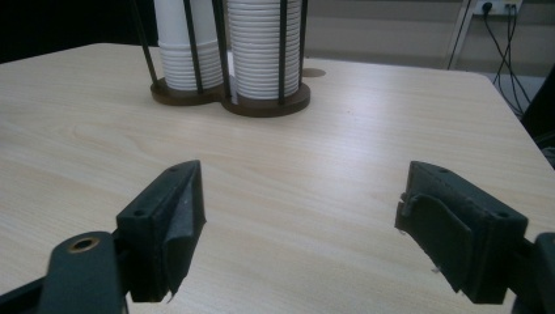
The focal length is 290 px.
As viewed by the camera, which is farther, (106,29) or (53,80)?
(106,29)

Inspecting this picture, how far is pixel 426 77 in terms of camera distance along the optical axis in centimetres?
39.9

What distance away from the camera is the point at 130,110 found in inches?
13.16

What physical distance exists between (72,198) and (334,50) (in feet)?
5.397

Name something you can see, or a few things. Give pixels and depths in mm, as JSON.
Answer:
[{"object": "cup stacks", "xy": [262, 49], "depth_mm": 287}]

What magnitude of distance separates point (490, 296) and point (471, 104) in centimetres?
31.8

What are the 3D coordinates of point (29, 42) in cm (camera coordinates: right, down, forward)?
(-102.5, -47.5, 117.3)

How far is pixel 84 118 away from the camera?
32.2 centimetres

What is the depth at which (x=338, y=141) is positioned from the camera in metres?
0.259

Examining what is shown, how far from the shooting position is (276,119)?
302mm

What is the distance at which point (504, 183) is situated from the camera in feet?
0.663

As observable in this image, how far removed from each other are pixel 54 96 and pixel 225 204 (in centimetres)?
34.8

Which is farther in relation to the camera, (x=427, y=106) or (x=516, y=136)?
(x=427, y=106)

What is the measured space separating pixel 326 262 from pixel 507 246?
101mm

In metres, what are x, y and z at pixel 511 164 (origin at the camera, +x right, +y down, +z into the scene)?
(0.184, 0.006, 0.222)

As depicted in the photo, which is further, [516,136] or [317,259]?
[516,136]

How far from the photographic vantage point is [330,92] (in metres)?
0.370

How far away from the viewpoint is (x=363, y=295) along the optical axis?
5.42 inches
